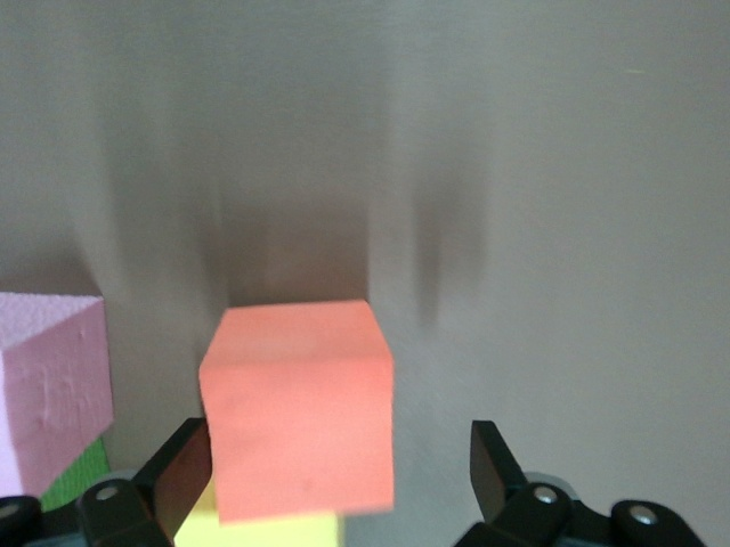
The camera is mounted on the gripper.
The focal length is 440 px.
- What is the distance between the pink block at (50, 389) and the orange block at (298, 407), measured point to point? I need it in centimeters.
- 10.2 cm or so.
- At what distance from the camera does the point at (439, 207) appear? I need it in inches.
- Somewhere near 7.5 in.
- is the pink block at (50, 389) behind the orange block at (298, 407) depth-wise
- yes
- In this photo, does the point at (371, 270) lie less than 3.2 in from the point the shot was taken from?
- no
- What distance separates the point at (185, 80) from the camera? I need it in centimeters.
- The camera is 17.6 cm from the point at (185, 80).
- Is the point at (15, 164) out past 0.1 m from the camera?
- yes
